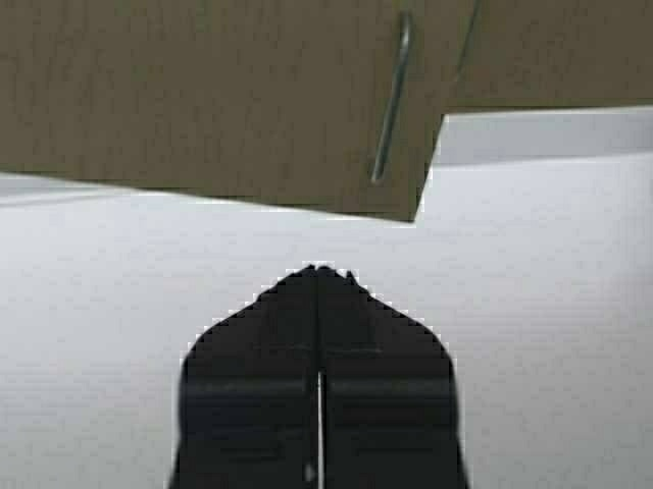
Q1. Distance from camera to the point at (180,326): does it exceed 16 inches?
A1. yes

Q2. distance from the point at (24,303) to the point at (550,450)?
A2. 582 millimeters

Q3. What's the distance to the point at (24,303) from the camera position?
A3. 751 millimeters

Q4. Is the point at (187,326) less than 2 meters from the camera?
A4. yes

